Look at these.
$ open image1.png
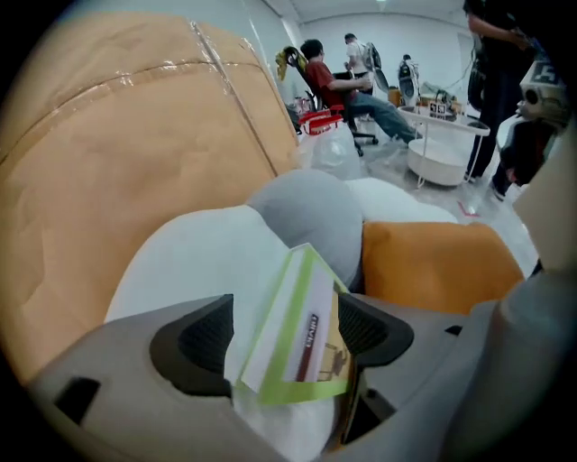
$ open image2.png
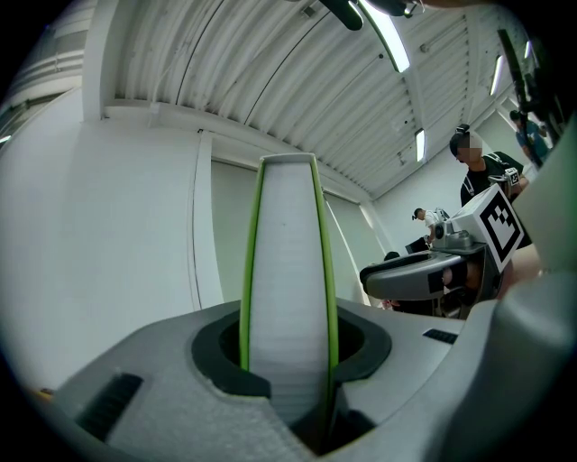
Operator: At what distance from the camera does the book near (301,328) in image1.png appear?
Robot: about 115 mm
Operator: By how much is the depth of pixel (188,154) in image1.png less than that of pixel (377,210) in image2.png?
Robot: 3428 mm
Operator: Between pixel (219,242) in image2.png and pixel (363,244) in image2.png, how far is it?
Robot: about 2267 mm
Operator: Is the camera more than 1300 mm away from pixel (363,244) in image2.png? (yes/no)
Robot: yes
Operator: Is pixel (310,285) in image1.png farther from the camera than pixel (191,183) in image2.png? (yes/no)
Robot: no
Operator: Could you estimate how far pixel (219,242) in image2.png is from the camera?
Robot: about 784 mm
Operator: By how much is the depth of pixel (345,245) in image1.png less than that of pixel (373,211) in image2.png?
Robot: 3040 mm
